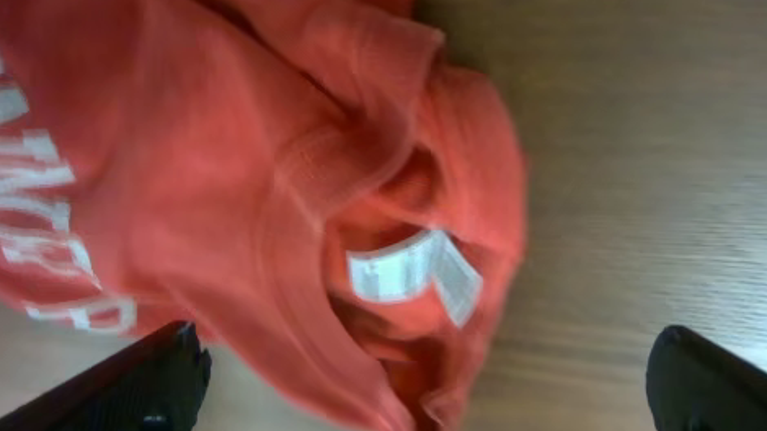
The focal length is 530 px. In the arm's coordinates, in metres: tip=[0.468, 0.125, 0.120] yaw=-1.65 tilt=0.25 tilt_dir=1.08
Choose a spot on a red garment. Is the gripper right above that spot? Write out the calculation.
Red garment: pixel (196, 123)
Where the gripper would land: (476, 210)
Gap right in the picture ≈ -0.079 m
Gap up in the picture ≈ 0.024 m
Picture right, in the arm's axes = (cos(yaw), sin(yaw)) = (cos(-1.65), sin(-1.65)) = (-0.079, -0.997)
Picture up, in the arm's axes = (-sin(yaw), cos(yaw)) = (0.997, -0.079)
Move = gap right · picture right + gap up · picture up = -0.079 · (-0.079, -0.997) + 0.024 · (0.997, -0.079) = (0.030, 0.077) m
Target = tip + move = (0.468, 0.125) + (0.030, 0.077) = (0.498, 0.202) m
Length of the move = √(0.030² + 0.077²) = 0.083 m
Lined up (within 0.02 m)? 0.083 ≥ 0.02, so no
